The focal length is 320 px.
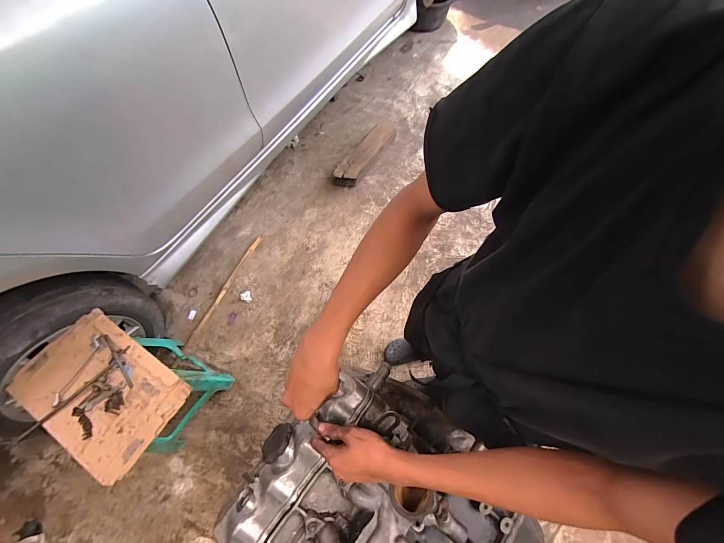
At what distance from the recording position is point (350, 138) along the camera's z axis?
1747 mm

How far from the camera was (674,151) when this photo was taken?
0.178 metres

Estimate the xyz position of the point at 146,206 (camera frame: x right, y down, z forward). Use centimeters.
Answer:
(-64.1, -19.2, 95.5)

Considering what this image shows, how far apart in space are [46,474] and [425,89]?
8.094 ft

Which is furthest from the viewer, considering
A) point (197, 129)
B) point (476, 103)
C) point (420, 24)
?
point (420, 24)

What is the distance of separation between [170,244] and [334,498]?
0.929 meters

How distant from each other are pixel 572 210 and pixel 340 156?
1.592 meters

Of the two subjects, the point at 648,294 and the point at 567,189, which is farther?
the point at 567,189

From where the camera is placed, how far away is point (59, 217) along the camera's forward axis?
0.770 meters

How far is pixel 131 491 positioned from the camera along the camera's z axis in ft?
3.831

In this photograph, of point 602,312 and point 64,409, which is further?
point 64,409

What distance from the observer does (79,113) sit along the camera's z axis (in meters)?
0.727

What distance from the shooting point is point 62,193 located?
764mm

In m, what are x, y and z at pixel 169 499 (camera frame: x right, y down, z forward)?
(-0.694, 0.823, 1.160)

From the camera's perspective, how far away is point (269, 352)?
137.2cm

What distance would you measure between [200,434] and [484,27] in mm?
2846

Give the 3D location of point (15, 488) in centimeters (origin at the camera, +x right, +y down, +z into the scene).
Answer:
(-122.0, 76.5, 112.9)

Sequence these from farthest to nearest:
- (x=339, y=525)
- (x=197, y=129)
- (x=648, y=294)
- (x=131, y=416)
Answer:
(x=197, y=129) > (x=131, y=416) > (x=339, y=525) > (x=648, y=294)

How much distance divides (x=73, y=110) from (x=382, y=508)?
100.5 cm

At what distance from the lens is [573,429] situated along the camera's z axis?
0.288 meters

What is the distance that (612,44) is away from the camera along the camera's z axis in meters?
0.192

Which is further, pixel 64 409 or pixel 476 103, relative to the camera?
pixel 64 409

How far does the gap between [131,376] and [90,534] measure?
70.3cm
